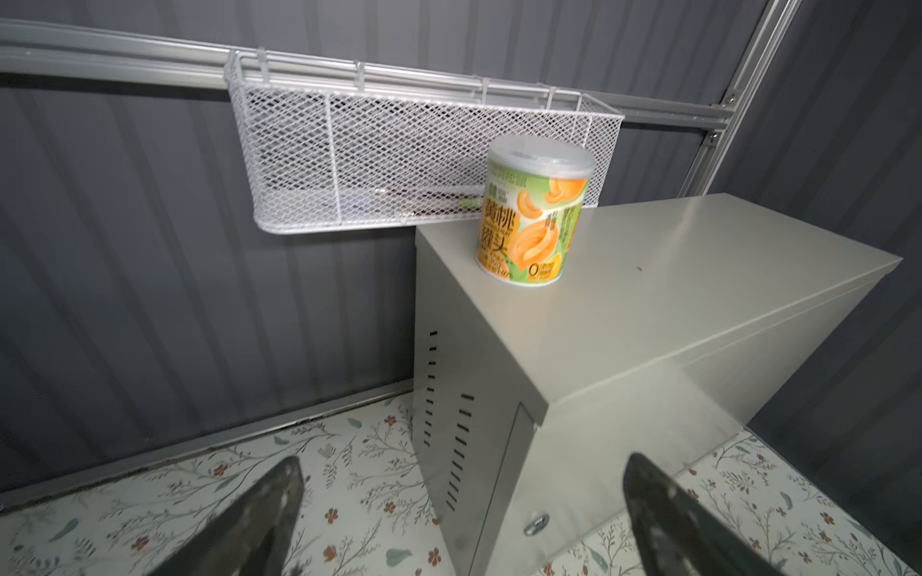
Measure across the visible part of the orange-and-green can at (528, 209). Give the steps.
Actual size ≈ 6.8 cm
Opposite edges: (483, 202), (577, 218)
Apparent size = √((577 − 483)² + (218 − 202)²) = 95 px
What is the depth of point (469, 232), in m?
0.317
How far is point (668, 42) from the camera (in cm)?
48.4
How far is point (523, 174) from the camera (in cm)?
20.7
